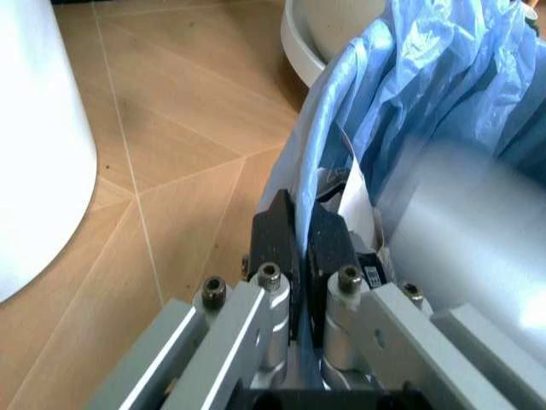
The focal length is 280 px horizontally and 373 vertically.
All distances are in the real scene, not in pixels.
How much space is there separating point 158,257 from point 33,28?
0.815 ft

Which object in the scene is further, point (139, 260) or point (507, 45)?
point (139, 260)

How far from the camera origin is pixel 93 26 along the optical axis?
61.1 cm

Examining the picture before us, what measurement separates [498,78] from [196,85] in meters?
0.54

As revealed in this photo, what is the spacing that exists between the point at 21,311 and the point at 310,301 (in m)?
0.42

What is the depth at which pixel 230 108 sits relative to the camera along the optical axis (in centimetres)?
58.5

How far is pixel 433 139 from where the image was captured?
7.54 inches

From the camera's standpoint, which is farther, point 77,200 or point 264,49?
point 264,49

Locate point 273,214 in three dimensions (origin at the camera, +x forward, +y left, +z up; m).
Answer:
(0.114, -0.001, -0.003)

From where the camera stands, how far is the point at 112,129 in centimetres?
50.1

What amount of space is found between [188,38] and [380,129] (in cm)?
60.5

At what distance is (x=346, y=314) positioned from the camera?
8.4 cm

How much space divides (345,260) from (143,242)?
39.6 centimetres

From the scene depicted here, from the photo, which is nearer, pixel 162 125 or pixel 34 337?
pixel 34 337

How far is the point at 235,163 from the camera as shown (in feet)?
1.72

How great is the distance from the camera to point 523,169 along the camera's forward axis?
18.1 cm

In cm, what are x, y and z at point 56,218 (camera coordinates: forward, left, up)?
(36.0, 28.1, -1.3)

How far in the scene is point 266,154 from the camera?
544mm

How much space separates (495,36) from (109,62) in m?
0.64

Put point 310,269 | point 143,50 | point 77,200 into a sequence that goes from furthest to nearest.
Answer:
point 143,50
point 77,200
point 310,269

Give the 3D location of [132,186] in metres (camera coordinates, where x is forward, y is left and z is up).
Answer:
(0.461, 0.230, 0.023)

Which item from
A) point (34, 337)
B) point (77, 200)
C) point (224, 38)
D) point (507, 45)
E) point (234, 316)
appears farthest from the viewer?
point (224, 38)

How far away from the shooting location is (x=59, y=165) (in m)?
0.34
